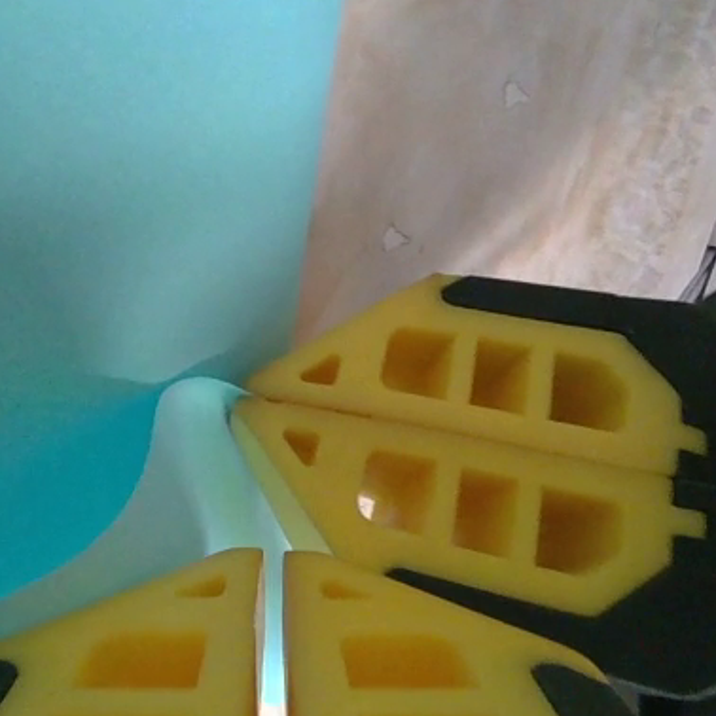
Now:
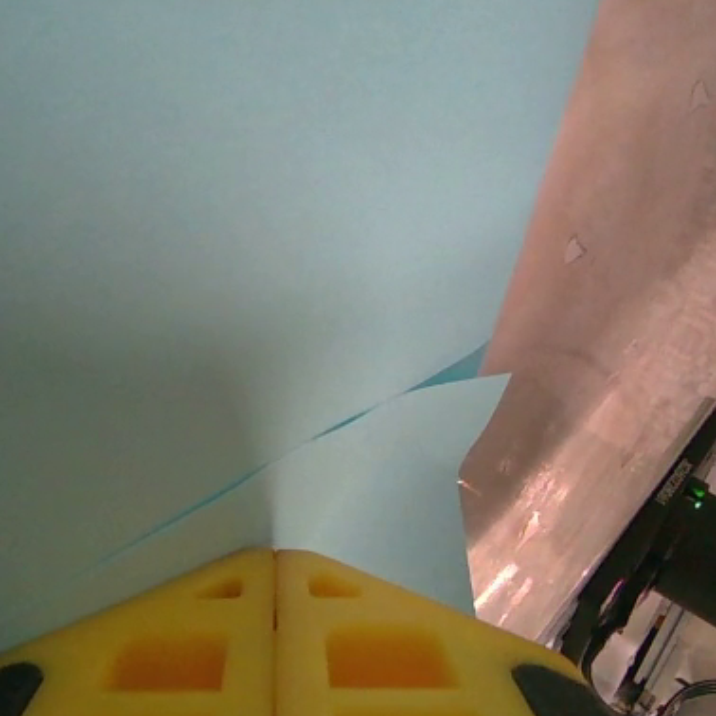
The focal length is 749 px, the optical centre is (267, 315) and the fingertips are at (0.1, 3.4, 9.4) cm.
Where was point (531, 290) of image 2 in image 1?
[349, 276]
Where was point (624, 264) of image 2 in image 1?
[462, 248]
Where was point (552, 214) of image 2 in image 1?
[356, 208]
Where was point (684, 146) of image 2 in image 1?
[508, 142]
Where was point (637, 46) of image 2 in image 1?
[423, 55]
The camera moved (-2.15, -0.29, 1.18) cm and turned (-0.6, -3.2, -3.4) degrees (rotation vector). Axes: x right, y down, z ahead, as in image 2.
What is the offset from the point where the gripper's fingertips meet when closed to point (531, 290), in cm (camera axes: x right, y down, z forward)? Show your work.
In image 1: (349, 276)
Lens distortion: small
With the camera's turn undone = (349, 276) rotated by (0.6, 3.2, 3.4) degrees = (394, 274)
Parallax in x = 394 - 531 = -137 px
Pixels from centre = 394 - 267 = 127 px
Depth = (focal length * move right - pixels from centre * move ahead) / parallax = (749 * (-2.15) - 127 * 1.18) / (-137) = (-1610.35 - 149.86) / (-137) = -1760.21 / (-137) = 12.8 cm
Right of the camera = (x - centre x) * depth / focal length = (531 - 267) * 12.8 / 749 = 4.5 cm
Down from the camera = (y - centre y) * depth / focal length = (290 - 315) * 12.8 / 749 = -0.4 cm
From the fingertips = (right, down, depth) - fingertips = (4.5, -0.4, 12.8) - (0.1, 3.4, 9.4) = (4.4, -3.8, 3.4) cm
Between the fingers? no
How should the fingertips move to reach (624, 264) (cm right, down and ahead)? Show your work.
In image 1: (462, 248)
Lens distortion: small
With the camera's turn undone = (462, 248) rotated by (0.6, 3.2, 3.4) degrees = (512, 252)
Parallax in x = 512 - 624 = -112 px
Pixels from centre = 512 - 267 = 245 px
Depth = (focal length * move right - pixels from centre * move ahead) / parallax = (749 * (-2.15) - 245 * 1.18) / (-112) = (-1610.35 - 289.1) / (-112) = -1899.45 / (-112) = 17.0 cm
Right of the camera = (x - centre x) * depth / focal length = (624 - 267) * 17.0 / 749 = 8.1 cm
Down from the camera = (y - centre y) * depth / focal length = (264 - 315) * 17.0 / 749 = -1.2 cm
From the fingertips = (right, down, depth) - fingertips = (8.1, -1.2, 17.0) - (0.1, 3.4, 9.4) = (8.0, -4.6, 7.6) cm
Between the fingers? no
